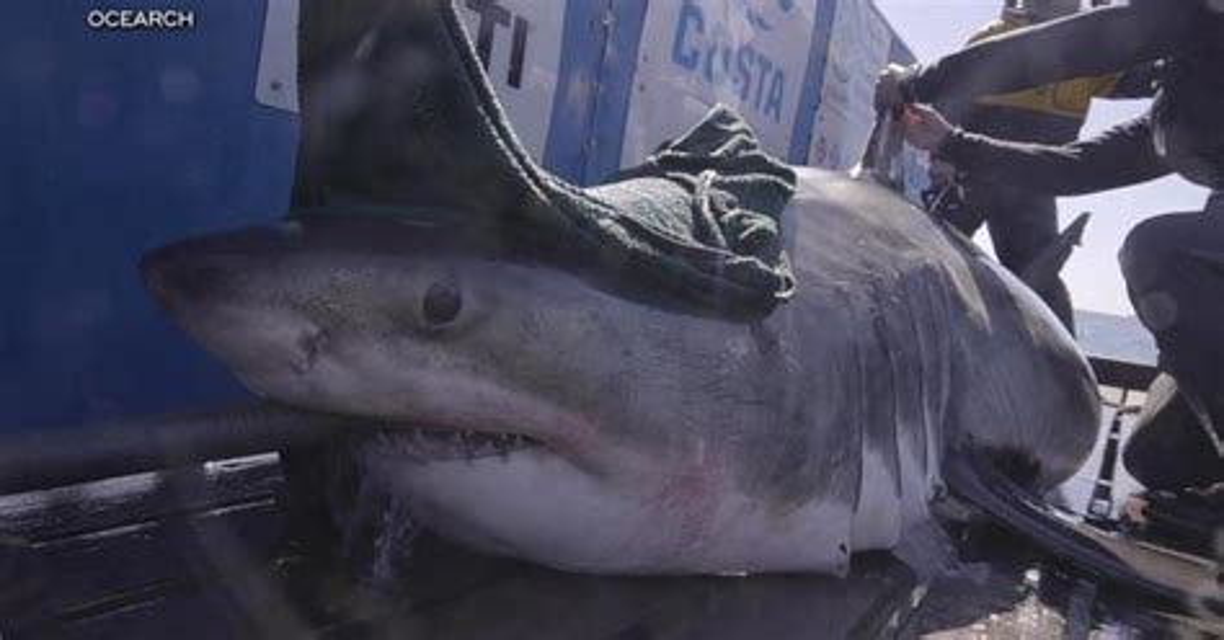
estimated depth of the great white shark @ (654,385):
3.44 m
the great white shark @ (654,385) breadth:
0.93 m
